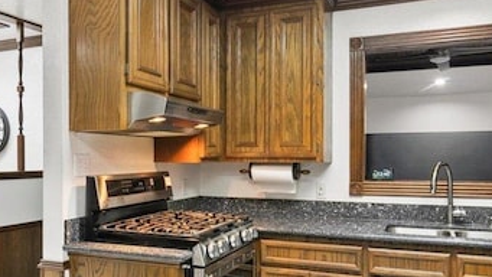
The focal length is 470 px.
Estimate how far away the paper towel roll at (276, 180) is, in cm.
319.9
